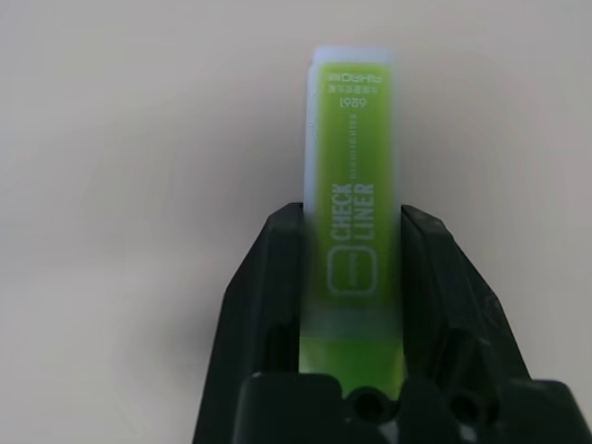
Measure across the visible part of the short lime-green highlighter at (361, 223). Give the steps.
Real size ≈ 2.1 cm
Endpoints: (306, 223), (398, 223)
Size in pixels = 398 - 306 = 92 px
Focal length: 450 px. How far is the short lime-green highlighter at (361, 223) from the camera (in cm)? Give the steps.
Depth = focal length * real size / size in pixels = 450 * 2.1 / 92 = 10.3 cm
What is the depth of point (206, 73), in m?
0.13
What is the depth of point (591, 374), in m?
0.11
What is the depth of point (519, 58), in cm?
12.7
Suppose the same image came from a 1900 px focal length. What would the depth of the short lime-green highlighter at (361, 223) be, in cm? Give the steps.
Depth = focal length * real size / size in pixels = 1900 * 2.1 / 92 = 43.4 cm
